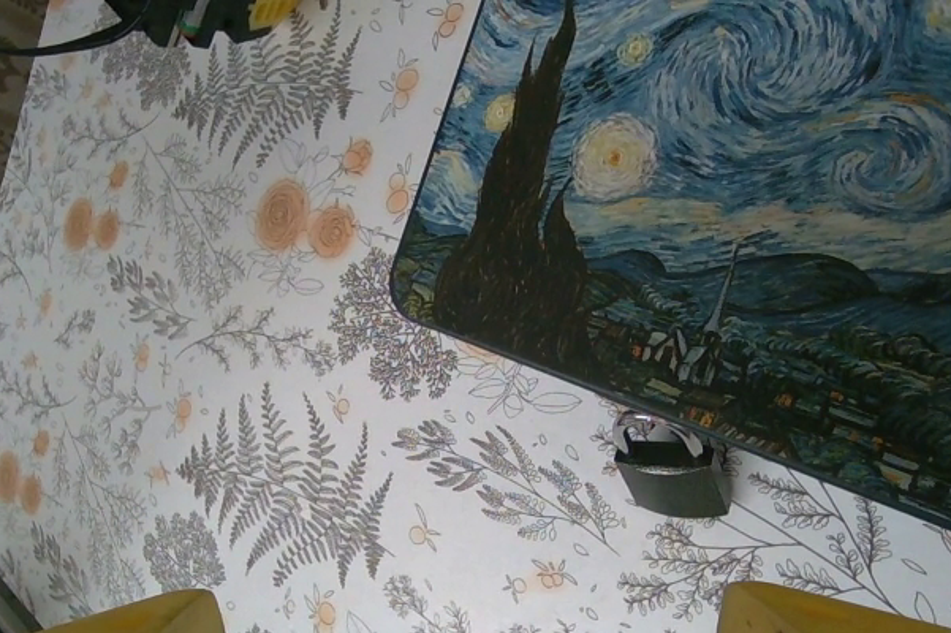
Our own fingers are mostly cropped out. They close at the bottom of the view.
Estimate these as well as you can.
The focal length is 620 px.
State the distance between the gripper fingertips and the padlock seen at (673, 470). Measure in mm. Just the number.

118

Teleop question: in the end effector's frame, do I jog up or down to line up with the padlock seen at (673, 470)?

down

